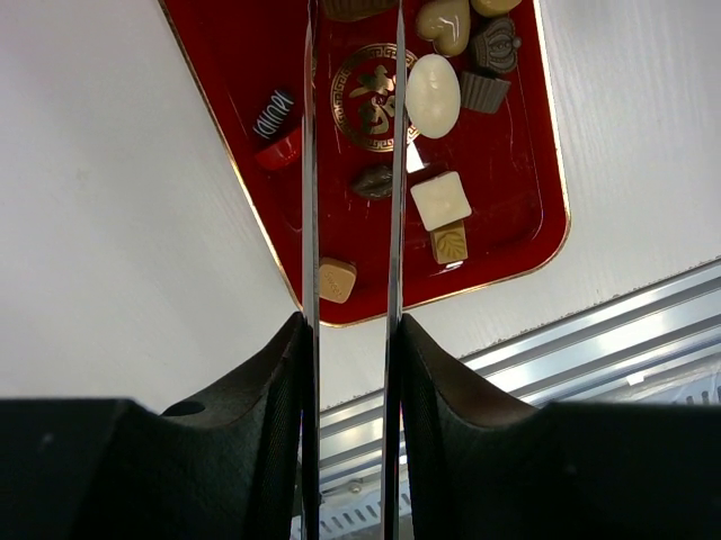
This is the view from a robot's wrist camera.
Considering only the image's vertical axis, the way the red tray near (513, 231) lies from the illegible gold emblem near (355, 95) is down.
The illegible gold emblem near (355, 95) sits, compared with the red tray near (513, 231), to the left in the photo.
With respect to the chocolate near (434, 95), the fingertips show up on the left side of the frame.
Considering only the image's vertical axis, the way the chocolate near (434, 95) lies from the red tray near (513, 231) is up.
